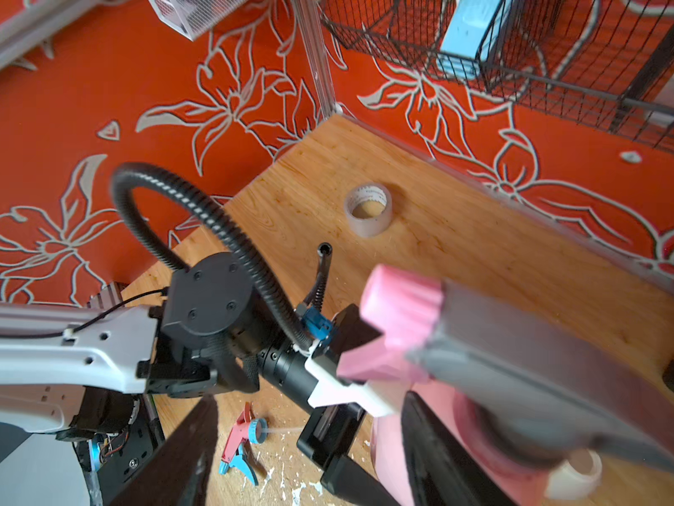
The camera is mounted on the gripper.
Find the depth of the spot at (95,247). Roughly 23.6 inches.
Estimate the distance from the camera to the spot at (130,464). It's roughly 17.7 inches from the lens.
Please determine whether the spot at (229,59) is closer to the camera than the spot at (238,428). No
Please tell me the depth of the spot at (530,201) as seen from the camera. Maybe 21.5 inches.
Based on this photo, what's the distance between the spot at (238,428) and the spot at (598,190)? Estimated: 25.2 inches.
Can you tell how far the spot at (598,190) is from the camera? Maybe 17.7 inches.
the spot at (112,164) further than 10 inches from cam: Yes
